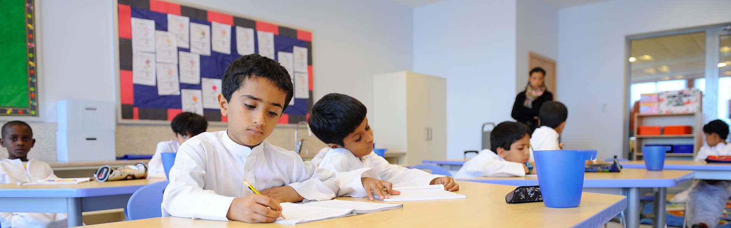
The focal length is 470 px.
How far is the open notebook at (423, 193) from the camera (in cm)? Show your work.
Endpoints: (381, 200), (465, 196)
Real size ~ 21.5 cm
Size in the image = sqrt((465 - 381)**2 + (200 - 196)**2) = 84 px
Depth = focal length * real size / size in the image = 470 * 21.5 / 84 = 120.3 cm
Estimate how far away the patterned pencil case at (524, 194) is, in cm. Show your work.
Endpoints: (505, 197), (541, 194)
Real size ~ 8.1 cm
Size in the image = sqrt((541 - 505)**2 + (197 - 194)**2) = 36 px
Depth = focal length * real size / size in the image = 470 * 8.1 / 36 = 105.8 cm
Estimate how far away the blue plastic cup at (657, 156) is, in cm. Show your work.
Endpoints: (641, 147), (669, 147)
Real size ~ 13.7 cm
Size in the image = 669 - 641 = 28 px
Depth = focal length * real size / size in the image = 470 * 13.7 / 28 = 230.0 cm
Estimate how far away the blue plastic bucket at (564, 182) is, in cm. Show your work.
Endpoints: (532, 152), (597, 152)
Real size ~ 13.6 cm
Size in the image = 597 - 532 = 65 px
Depth = focal length * real size / size in the image = 470 * 13.6 / 65 = 98.3 cm
